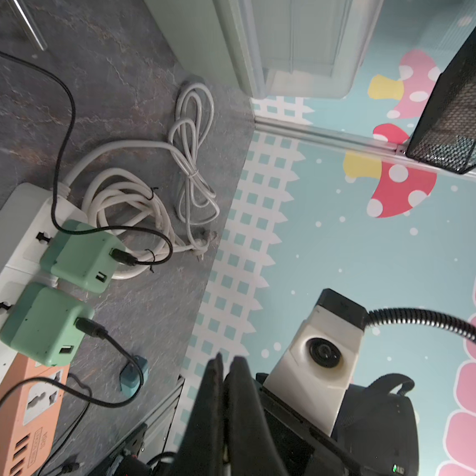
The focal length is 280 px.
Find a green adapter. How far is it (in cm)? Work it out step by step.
Pixel: (77, 260)
Endpoints: (52, 239), (114, 270)
Size in pixels = √((114 − 52)² + (270 − 239)²) = 69 px
Physical size ≈ 5.2 cm
Depth = focal length × physical size / size in pixels = 280 × 5.2 / 69 = 21.1 cm
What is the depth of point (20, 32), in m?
0.182
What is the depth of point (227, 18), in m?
0.233
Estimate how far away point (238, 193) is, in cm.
85.5
